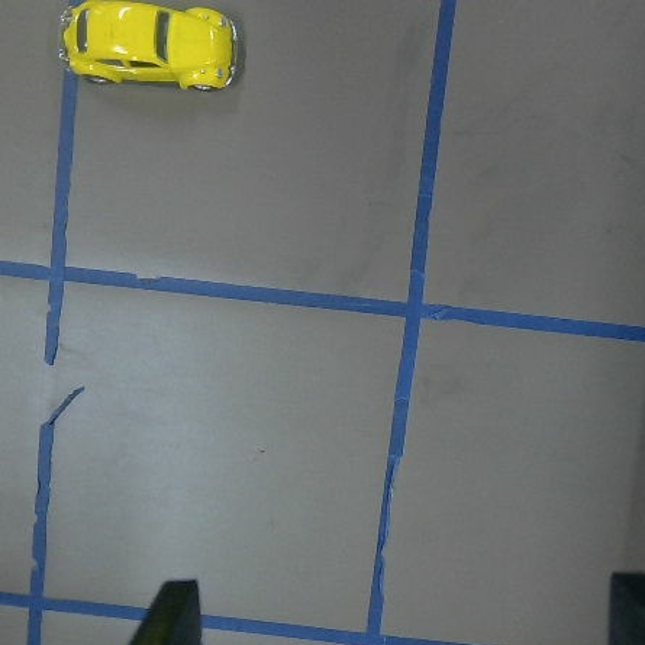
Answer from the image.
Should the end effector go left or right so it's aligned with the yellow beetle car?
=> left
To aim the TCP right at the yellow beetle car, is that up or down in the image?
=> up
